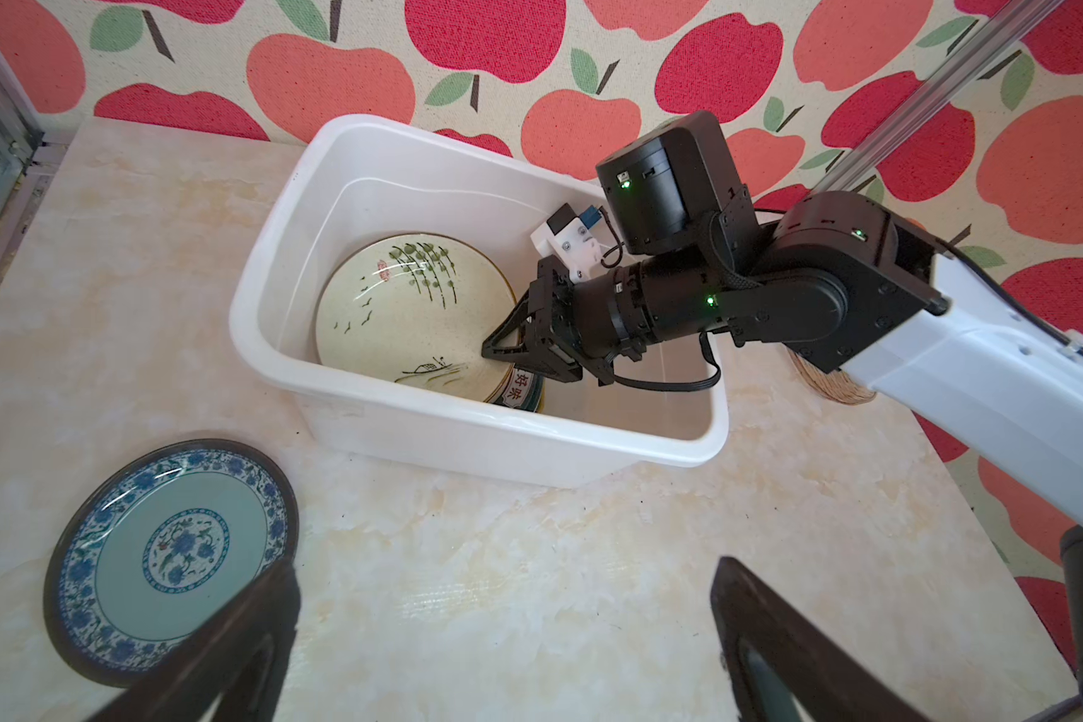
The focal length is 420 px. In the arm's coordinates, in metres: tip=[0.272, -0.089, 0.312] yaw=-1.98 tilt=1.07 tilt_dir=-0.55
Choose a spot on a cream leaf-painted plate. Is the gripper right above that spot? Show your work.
Cream leaf-painted plate: at (408, 312)
Spot straight below the gripper: (403, 620)
Error right in the image ≈ -0.029 m
Error up in the image ≈ 0.232 m
Image right, in the arm's axes = (cos(yaw), sin(yaw)) = (cos(-1.98), sin(-1.98)) = (-0.398, -0.917)
Image up, in the arm's axes = (-sin(yaw), cos(yaw)) = (0.917, -0.398)
Move = error right * image right + error up * image up = -0.029 * (-0.398, -0.917) + 0.232 * (0.917, -0.398) = (0.224, -0.066) m
Goal = tip + move = (0.272, -0.089) + (0.224, -0.066) = (0.496, -0.155) m
Distance to move = sqrt(0.224^2 + (-0.066)^2) = 0.234 m
Lined up (within 0.02 m)? 0.234 >= 0.02, so no
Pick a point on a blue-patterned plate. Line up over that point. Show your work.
Blue-patterned plate: at (171, 549)
Spot straight below the gripper: (403, 620)
Error right in the image ≈ -0.176 m
Error up in the image ≈ 0.041 m
Image right, in the arm's axes = (cos(yaw), sin(yaw)) = (cos(-1.98), sin(-1.98)) = (-0.398, -0.917)
Image up, in the arm's axes = (-sin(yaw), cos(yaw)) = (0.917, -0.398)
Move = error right * image right + error up * image up = -0.176 * (-0.398, -0.917) + 0.041 * (0.917, -0.398) = (0.108, 0.145) m
Goal = tip + move = (0.272, -0.089) + (0.108, 0.145) = (0.380, 0.056) m
Distance to move = sqrt(0.108^2 + 0.145^2) = 0.181 m
Lined up already (within 0.02 m)? 0.181 >= 0.02, so no
